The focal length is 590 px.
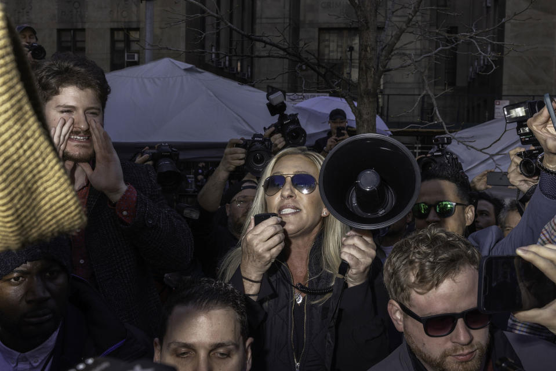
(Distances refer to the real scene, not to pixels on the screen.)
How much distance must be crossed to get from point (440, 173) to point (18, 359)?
2971 millimetres

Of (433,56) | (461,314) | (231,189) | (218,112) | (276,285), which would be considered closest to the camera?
(461,314)

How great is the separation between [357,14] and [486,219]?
2.21 meters

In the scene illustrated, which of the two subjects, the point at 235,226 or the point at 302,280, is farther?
the point at 235,226

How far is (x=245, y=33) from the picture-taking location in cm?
542

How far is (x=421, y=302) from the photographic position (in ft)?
7.91

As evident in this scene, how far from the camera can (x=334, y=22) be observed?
26844 millimetres

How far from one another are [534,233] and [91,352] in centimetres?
190

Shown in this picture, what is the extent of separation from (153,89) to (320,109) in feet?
9.53

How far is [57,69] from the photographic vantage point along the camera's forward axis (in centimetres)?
238

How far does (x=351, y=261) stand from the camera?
2.47 metres

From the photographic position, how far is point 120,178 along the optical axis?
2336 mm

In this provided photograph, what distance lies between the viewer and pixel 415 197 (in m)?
2.47

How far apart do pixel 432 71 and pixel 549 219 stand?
2660 cm

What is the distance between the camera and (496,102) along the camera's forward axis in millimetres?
14609

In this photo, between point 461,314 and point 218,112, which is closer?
point 461,314

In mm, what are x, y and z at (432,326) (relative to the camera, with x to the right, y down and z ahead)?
(611, 557, 2348)

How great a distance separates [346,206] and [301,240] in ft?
1.62

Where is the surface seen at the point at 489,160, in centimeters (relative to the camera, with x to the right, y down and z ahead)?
(322, -38, 904)

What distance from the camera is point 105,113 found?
888cm

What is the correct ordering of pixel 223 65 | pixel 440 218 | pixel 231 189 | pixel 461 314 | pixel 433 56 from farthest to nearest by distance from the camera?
pixel 223 65
pixel 433 56
pixel 231 189
pixel 440 218
pixel 461 314

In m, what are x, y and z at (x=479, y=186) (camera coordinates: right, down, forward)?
(1.77, 0.01, 5.25)

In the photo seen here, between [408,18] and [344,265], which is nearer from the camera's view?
[344,265]
